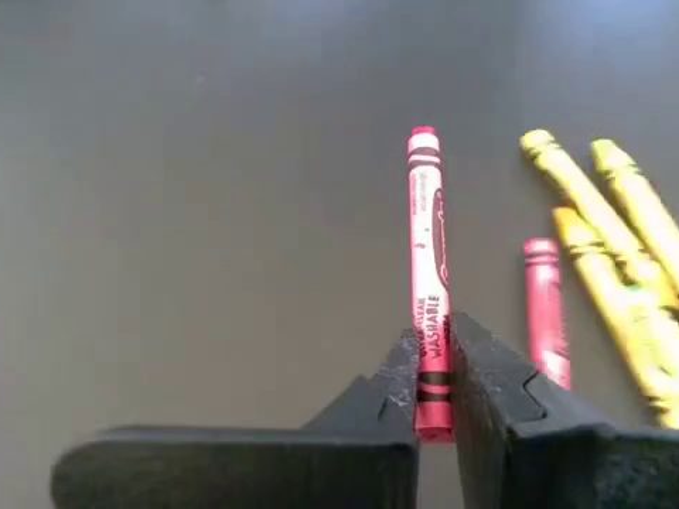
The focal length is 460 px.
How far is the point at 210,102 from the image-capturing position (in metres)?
0.24

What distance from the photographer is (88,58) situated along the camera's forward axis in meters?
0.27

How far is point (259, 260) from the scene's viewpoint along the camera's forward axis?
19.2 centimetres

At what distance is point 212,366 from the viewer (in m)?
0.17

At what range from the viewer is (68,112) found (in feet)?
0.82

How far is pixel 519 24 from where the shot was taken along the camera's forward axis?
0.816 ft

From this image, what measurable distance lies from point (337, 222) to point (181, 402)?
0.301 feet

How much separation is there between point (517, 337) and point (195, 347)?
12.0 cm

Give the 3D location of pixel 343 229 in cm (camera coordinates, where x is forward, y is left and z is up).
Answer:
(19.5, -0.2, 1.0)

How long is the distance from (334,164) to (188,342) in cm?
10.0

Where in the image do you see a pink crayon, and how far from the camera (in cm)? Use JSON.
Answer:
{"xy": [426, 242], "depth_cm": 11.5}

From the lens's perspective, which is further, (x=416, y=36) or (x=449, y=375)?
(x=416, y=36)

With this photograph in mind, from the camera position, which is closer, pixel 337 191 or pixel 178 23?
pixel 337 191

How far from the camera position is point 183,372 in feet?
0.56

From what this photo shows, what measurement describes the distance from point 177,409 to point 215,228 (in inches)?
3.01

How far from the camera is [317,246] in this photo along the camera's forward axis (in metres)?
0.19

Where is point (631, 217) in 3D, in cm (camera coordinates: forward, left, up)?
(17.9, -11.9, 1.5)

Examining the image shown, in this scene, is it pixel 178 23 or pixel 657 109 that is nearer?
pixel 657 109
